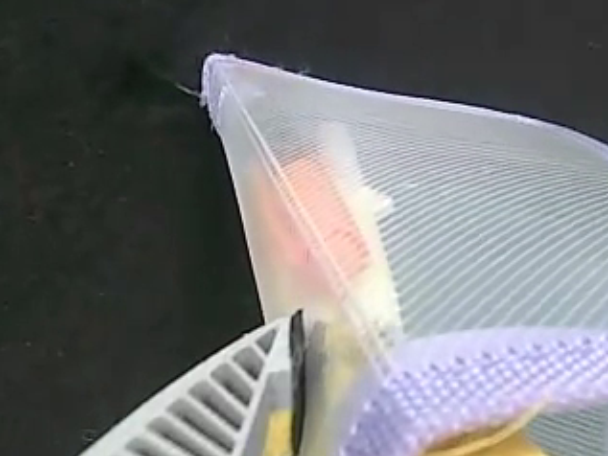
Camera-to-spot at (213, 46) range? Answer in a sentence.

The distance from the camera to the spot at (213, 46) is 301 millimeters.

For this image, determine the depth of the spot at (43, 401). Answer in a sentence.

In camera coordinates, the spot at (43, 401) has a depth of 264 millimeters.

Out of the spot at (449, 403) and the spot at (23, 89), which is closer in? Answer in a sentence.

In this photo, of the spot at (449, 403) and the spot at (23, 89), the one closer to the camera is the spot at (449, 403).

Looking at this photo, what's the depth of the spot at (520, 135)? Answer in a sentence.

The spot at (520, 135) appears at a camera distance of 315 millimeters.

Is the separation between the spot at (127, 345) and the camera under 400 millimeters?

Yes.

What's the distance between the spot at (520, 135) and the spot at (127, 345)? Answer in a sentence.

The actual distance between the spot at (520, 135) and the spot at (127, 345) is close to 156 millimeters.

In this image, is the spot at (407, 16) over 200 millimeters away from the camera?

Yes.

